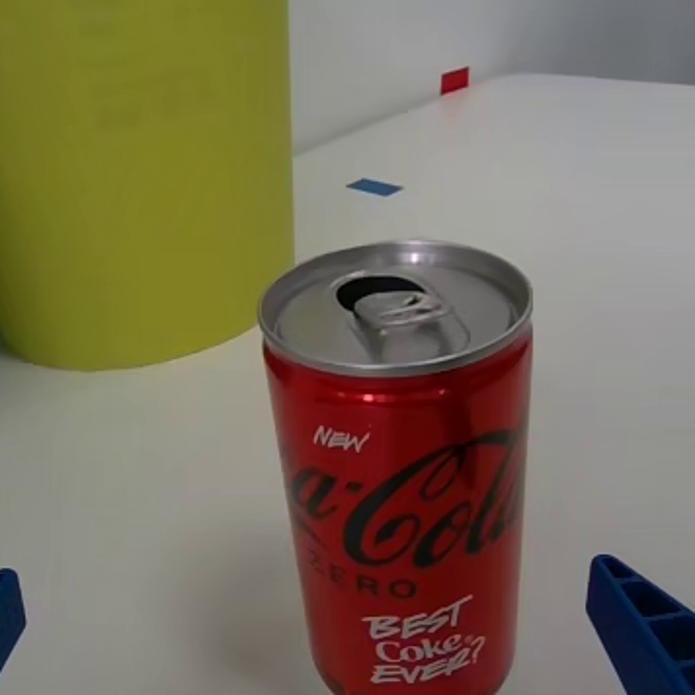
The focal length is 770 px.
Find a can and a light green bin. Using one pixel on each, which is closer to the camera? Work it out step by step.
Can: at (399, 481), depth: about 13.7 cm
Light green bin: at (81, 51), depth: about 26.6 cm
Depths: 13.7 < 26.6
Closer: can
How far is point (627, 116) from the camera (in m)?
0.597
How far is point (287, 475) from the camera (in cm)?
15.5
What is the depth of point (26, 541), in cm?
25.2
